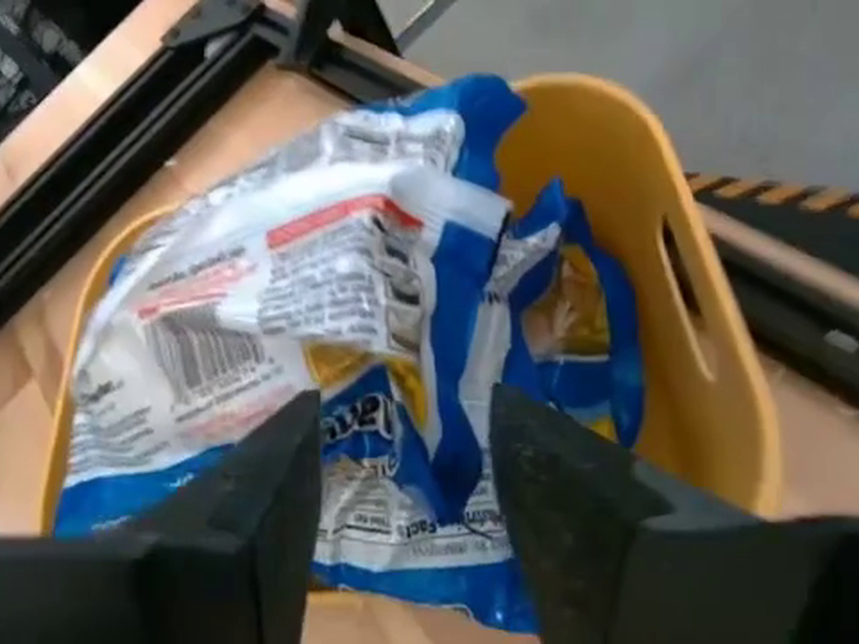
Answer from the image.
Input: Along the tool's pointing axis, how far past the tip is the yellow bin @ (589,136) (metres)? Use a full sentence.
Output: The along-axis distance from the fingertips to the yellow bin @ (589,136) works out to 0.083 metres.
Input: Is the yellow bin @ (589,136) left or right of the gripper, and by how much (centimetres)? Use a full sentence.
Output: The lateral shift required before the jaws line up with the yellow bin @ (589,136) is 6.0 centimetres right.
